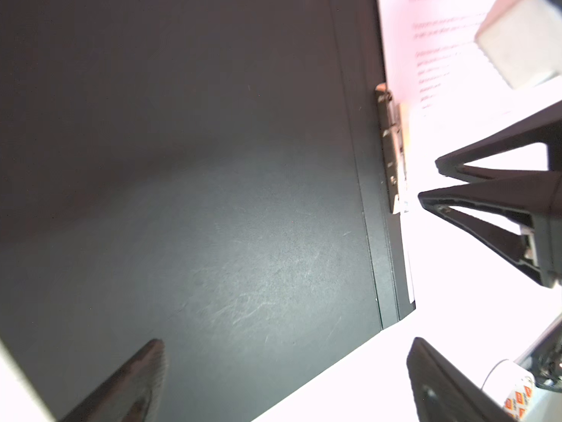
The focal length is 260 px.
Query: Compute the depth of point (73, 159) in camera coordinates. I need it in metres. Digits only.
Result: 0.126
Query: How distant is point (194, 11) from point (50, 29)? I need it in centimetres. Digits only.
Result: 6.6
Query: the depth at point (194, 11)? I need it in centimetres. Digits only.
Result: 13.7
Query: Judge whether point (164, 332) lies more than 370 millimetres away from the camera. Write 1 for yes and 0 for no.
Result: 0
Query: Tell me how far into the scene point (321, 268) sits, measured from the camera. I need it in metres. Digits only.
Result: 0.200
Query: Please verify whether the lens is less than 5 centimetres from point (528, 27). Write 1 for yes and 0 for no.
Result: 0
